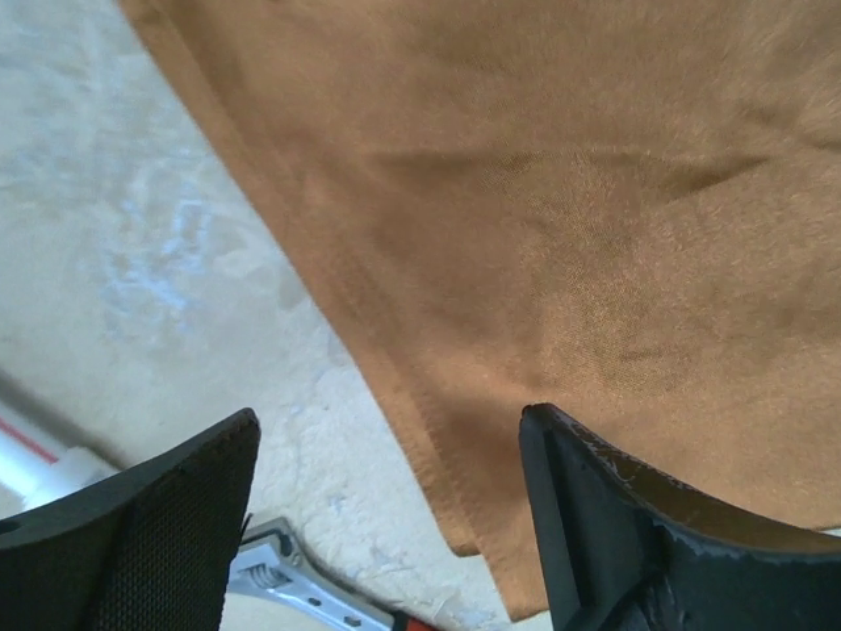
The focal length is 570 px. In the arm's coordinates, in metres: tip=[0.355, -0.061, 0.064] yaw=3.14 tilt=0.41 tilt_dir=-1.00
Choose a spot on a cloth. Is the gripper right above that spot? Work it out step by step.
Cloth: pixel (614, 204)
Going straight down, the gripper lands at: (437, 327)
Offset right in the image: about 0.050 m
Offset up in the image: about 0.046 m
Image right, in the arm's axes = (cos(yaw), sin(yaw)) = (cos(3.14), sin(3.14)) = (-1.000, 0.002)
Image up, in the arm's axes = (-sin(yaw), cos(yaw)) = (-0.002, -1.000)
Move = offset right * image right + offset up * image up = 0.050 * (-1.000, 0.002) + 0.046 * (-0.002, -1.000) = (-0.050, -0.046) m
Goal = tip + move = (0.355, -0.061) + (-0.050, -0.046) = (0.305, -0.107) m
Length of the move = sqrt((-0.050)^2 + (-0.046)^2) = 0.068 m
Lined up (within 0.02 m)? 0.068 >= 0.02, so no
